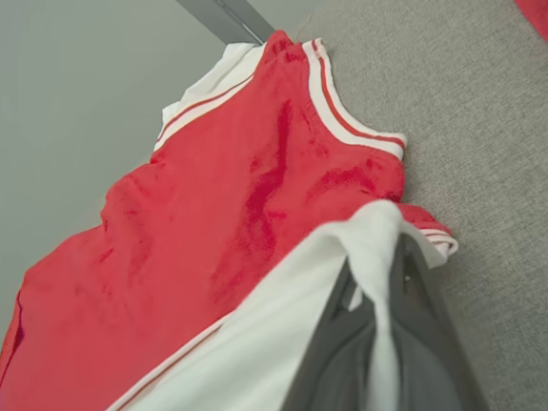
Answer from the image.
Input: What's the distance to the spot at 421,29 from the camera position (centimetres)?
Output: 25.9 centimetres, roughly.
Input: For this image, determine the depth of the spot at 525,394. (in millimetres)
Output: Close to 135 millimetres.
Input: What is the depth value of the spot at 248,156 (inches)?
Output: Maybe 11.0 inches.
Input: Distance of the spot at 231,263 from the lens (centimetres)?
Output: 24.9 centimetres from the camera.
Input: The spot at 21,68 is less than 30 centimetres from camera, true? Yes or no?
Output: No
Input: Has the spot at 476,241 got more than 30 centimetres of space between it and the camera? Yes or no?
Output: No
